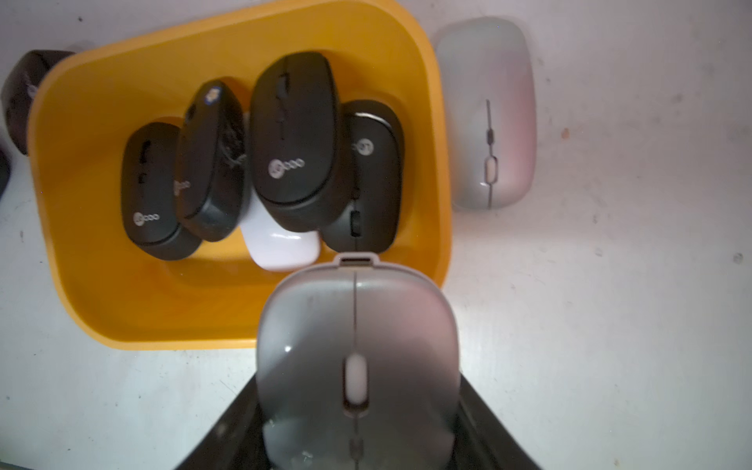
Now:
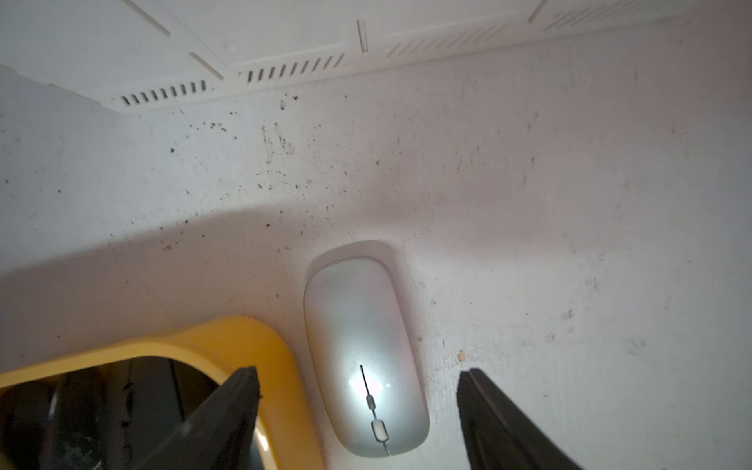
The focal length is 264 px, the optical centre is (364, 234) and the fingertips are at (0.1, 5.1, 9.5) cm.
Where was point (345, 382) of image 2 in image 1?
[467, 117]
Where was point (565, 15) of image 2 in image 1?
out of view
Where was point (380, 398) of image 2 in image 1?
[498, 136]
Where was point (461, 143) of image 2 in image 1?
out of view
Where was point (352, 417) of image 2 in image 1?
[465, 155]
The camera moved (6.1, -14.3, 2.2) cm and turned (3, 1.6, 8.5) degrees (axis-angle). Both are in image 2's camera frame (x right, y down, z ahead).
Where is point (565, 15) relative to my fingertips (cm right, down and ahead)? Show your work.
In image 1: out of view, so can't triangulate
Estimated depth: about 13.0 cm
Right of the camera: about 10.0 cm
Down from the camera: about -10.1 cm
From the fingertips = (right, down, depth) - fingertips = (10.0, -10.1, 13.0) - (0.1, 5.1, 9.5) = (9.9, -15.2, 3.5) cm
Would the fingertips close on that exact spot? no
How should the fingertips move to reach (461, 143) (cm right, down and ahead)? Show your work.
In image 1: out of view, so can't triangulate
Estimated depth: about 15.5 cm
Right of the camera: about 5.8 cm
Down from the camera: about -5.0 cm
From the fingertips = (right, down, depth) - fingertips = (5.8, -5.0, 15.5) - (0.1, 5.1, 9.5) = (5.7, -10.1, 6.0) cm
Would the fingertips close on that exact spot? no
